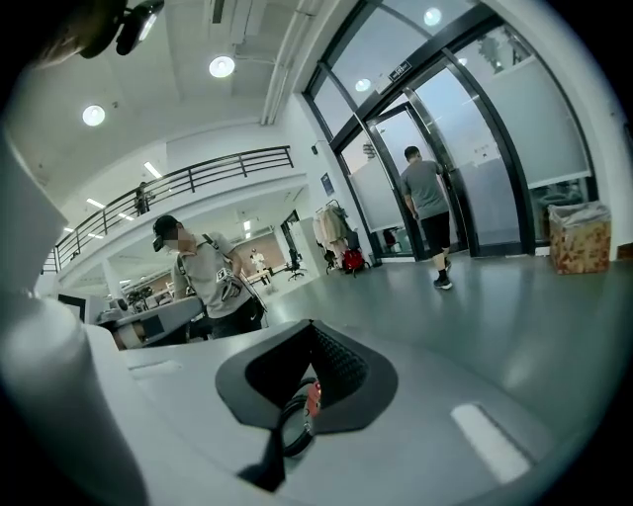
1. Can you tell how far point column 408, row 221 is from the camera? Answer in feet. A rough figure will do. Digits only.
7
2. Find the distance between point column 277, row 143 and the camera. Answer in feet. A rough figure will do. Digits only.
11
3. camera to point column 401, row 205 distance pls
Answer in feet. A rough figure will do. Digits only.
7
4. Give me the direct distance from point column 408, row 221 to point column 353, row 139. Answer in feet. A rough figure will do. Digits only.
6
